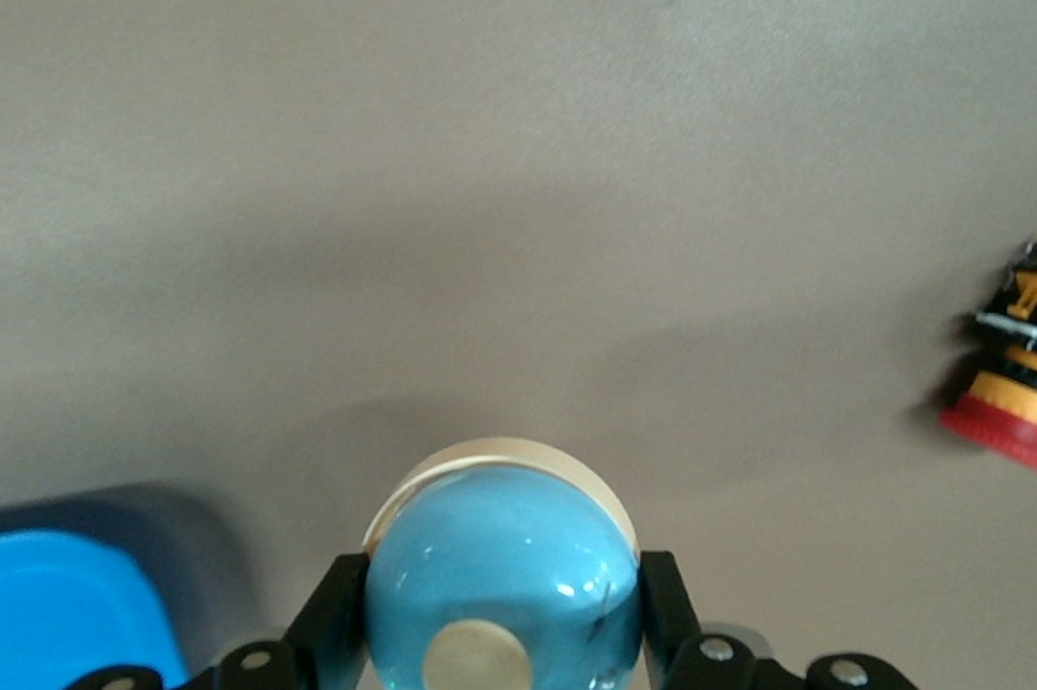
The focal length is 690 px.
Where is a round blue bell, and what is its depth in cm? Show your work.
Pixel: (503, 610)
Endpoints: (364, 599), (638, 594)
Size in pixels = √((638 - 364)² + (599 - 594)²) = 274 px
True size ≈ 5.3 cm
Depth = focal length · true size / size in pixels = 690 · 5.3 / 274 = 13.3 cm
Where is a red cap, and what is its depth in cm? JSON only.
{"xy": [1028, 363], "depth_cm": 22.8}
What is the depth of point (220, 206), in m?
0.227
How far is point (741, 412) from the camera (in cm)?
25.2
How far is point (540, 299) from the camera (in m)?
0.239
